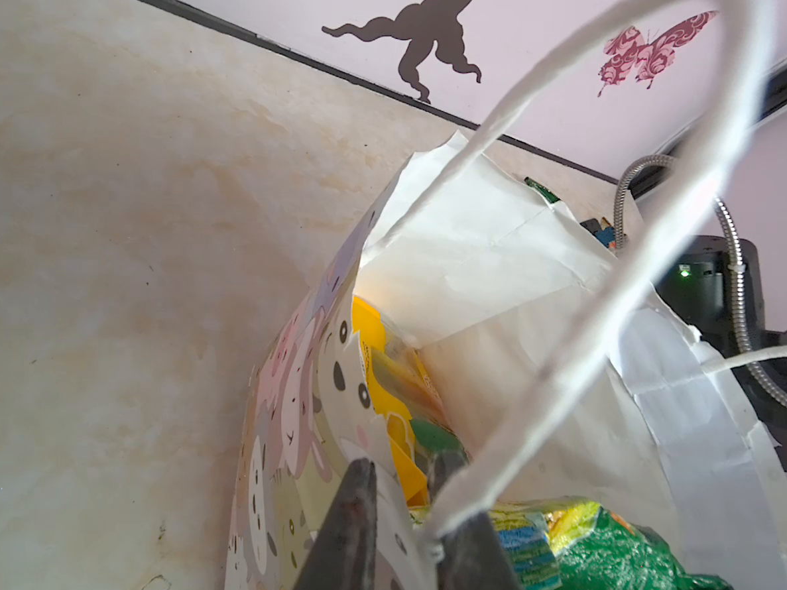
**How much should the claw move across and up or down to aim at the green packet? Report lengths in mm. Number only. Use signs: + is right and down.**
(75, 91)

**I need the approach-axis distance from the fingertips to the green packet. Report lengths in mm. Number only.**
29

